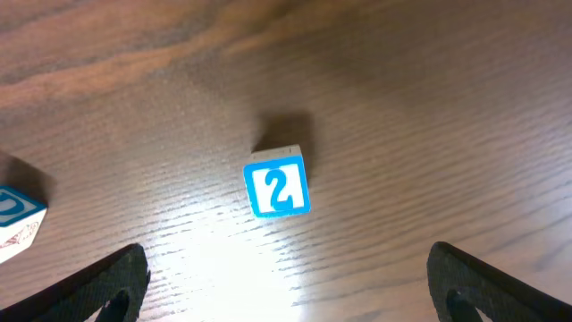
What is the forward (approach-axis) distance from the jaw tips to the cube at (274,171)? 2.1 in
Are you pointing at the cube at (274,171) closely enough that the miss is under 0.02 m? yes
